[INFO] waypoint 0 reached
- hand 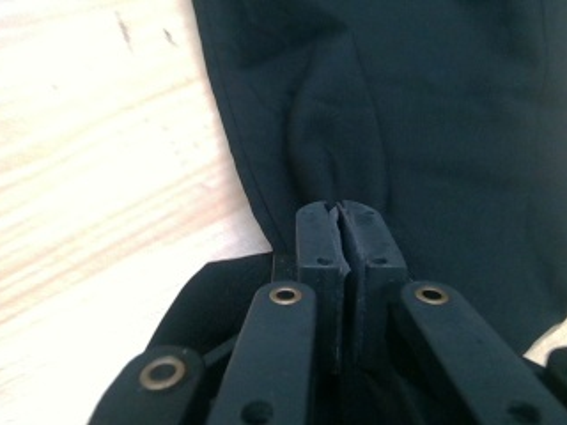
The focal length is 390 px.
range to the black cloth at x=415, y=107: 17.8 cm
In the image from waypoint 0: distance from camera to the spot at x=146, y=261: 14.5 cm
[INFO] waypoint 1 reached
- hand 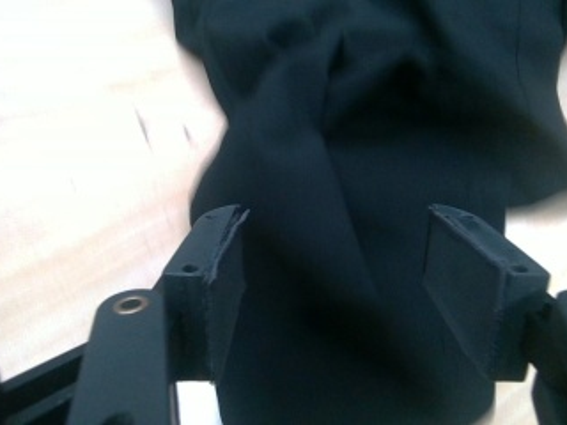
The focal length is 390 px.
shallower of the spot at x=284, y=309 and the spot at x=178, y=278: the spot at x=178, y=278
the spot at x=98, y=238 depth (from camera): 17.8 cm
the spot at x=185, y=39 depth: 26.1 cm
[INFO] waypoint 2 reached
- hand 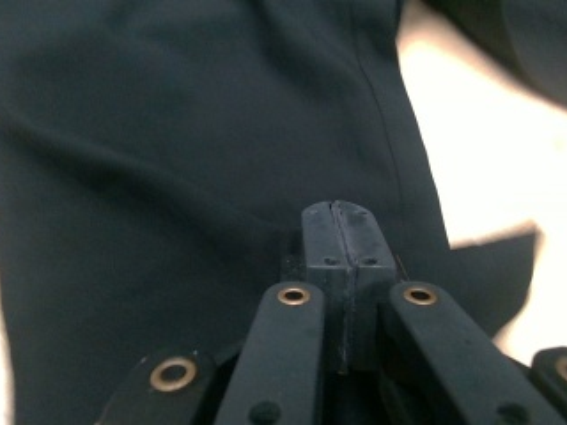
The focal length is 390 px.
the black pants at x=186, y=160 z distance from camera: 18.0 cm
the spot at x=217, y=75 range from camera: 20.3 cm
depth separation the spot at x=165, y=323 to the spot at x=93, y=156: 3.1 cm
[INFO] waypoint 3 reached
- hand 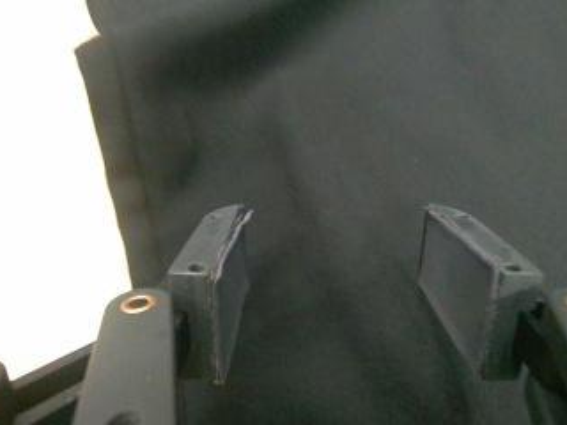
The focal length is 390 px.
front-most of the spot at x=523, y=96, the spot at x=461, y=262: the spot at x=461, y=262
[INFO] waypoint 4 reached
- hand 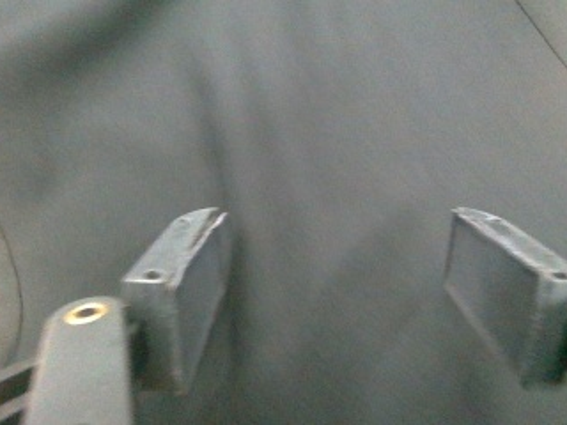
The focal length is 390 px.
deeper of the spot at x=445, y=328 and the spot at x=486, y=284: the spot at x=445, y=328
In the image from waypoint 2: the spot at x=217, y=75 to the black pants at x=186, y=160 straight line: 5.4 cm
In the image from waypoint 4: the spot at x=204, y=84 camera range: 16.3 cm
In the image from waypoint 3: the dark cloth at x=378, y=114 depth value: 17.3 cm
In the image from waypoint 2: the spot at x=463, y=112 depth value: 20.9 cm
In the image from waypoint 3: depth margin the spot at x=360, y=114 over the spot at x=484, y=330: 10.0 cm
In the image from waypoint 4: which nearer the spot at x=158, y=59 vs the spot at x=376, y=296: the spot at x=376, y=296
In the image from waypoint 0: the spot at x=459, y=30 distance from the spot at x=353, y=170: 10.9 cm
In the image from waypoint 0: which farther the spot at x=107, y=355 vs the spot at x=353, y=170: the spot at x=353, y=170
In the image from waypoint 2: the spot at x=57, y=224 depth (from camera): 16.3 cm
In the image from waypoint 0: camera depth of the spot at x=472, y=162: 16.1 cm
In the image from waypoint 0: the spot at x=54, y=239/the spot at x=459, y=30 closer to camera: the spot at x=54, y=239
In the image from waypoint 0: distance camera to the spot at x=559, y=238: 12.9 cm
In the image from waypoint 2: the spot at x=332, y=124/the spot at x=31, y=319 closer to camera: the spot at x=31, y=319
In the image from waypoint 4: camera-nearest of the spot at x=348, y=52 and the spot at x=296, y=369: the spot at x=296, y=369
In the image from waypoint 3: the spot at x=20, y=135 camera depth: 16.4 cm
